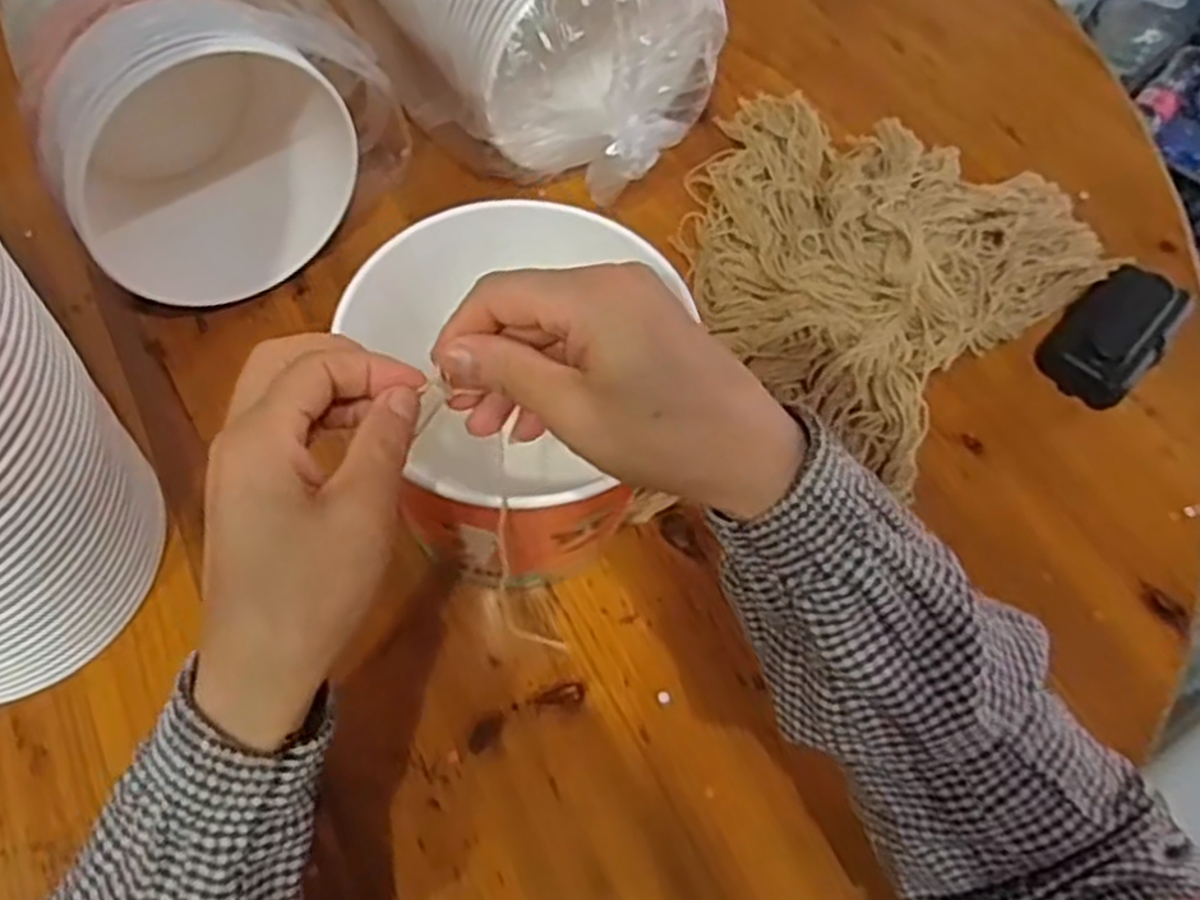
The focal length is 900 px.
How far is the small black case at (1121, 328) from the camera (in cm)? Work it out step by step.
Edge pixels: (1158, 273), (1065, 395)
True size ≈ 9.3 cm
Size in pixels = √((1158 - 1065)² + (395 - 273)²) = 153 px
Depth = focal length · true size / size in pixels = 900 · 9.3 / 153 = 54.7 cm
